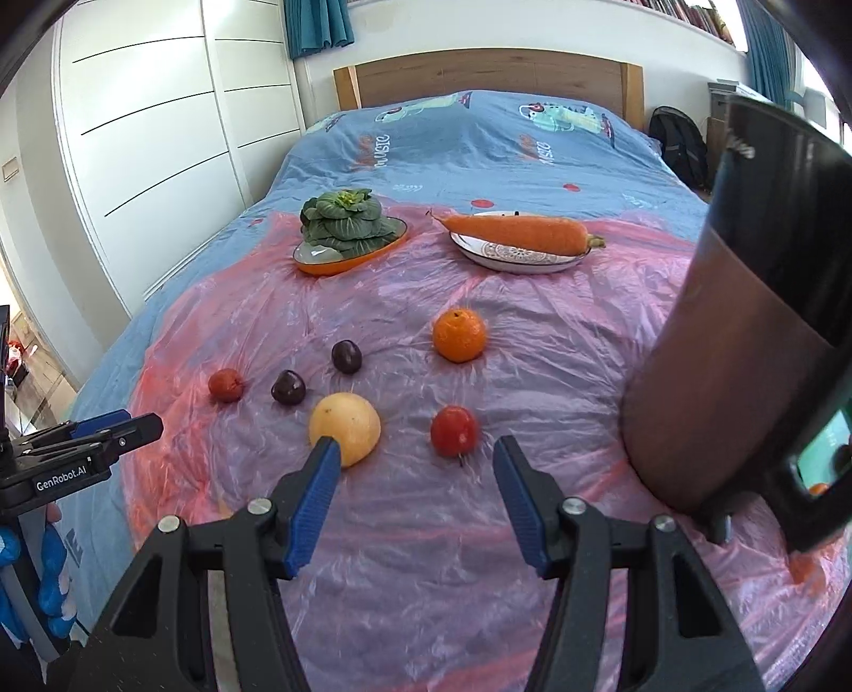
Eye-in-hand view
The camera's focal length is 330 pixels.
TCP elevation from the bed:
8 centimetres
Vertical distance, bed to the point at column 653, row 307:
2 centimetres
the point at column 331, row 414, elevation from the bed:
3 centimetres
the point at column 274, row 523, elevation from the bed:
12 centimetres
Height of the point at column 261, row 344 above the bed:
0 centimetres
